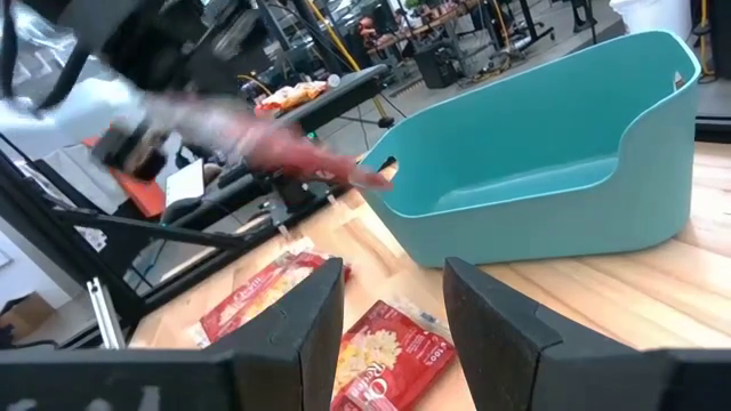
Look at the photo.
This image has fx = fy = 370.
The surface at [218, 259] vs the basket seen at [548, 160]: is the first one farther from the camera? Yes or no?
Yes.
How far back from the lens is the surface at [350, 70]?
About 1.427 m.
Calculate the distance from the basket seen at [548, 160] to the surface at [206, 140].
About 0.363 m.
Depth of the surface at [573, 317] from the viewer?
About 0.272 m.
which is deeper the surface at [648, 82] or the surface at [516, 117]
The surface at [516, 117].
